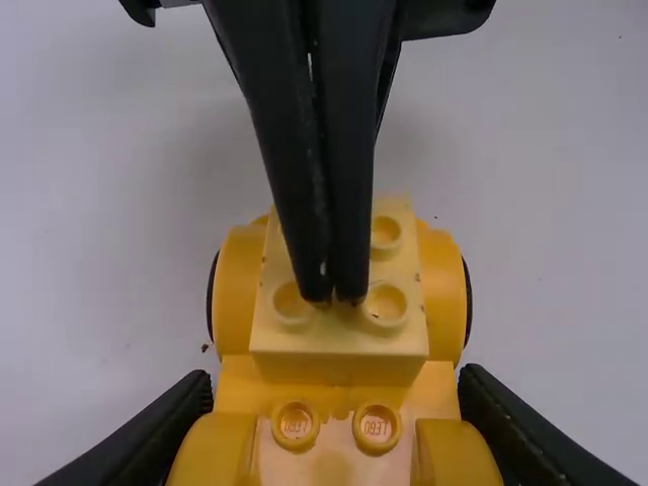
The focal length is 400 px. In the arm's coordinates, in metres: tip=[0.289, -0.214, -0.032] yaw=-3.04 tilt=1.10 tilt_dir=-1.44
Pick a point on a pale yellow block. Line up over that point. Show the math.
Pale yellow block: at (340, 341)
Spot straight below the gripper: (334, 390)
Error right in the picture ≈ 0.003 m
Error up in the picture ≈ -0.001 m
Picture right, in the arm's axes = (cos(yaw), sin(yaw)) = (cos(-3.04), sin(-3.04)) = (-0.995, -0.101)
Picture up, in the arm's axes = (-sin(yaw), cos(yaw)) = (0.101, -0.995)
Move = error right · picture right + error up · picture up = 0.003 · (-0.995, -0.101) + (-0.001) · (0.101, -0.995) = (-0.003, 0.001) m
Target = tip + move = (0.289, -0.214) + (-0.003, 0.001) = (0.286, -0.213) m
Distance to move = √((-0.003)² + 0.001²) = 0.003 m
Already lined up (within 0.02 m)? 0.003 < 0.02, so yes
